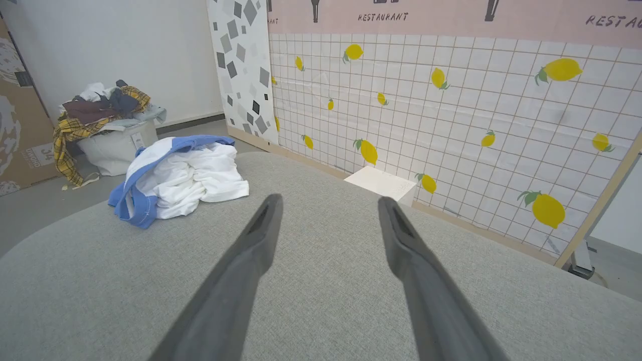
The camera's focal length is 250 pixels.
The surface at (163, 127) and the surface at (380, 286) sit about 1.985 m from each other.
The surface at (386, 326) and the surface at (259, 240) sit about 0.204 m from each other.
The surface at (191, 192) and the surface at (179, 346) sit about 0.381 m from each other.
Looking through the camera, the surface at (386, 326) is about 0.232 m away.
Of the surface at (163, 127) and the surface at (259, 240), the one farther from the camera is the surface at (163, 127).
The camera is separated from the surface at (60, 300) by 0.263 m.
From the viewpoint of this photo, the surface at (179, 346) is 0.053 m away.
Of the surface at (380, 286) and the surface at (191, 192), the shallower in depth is the surface at (380, 286).
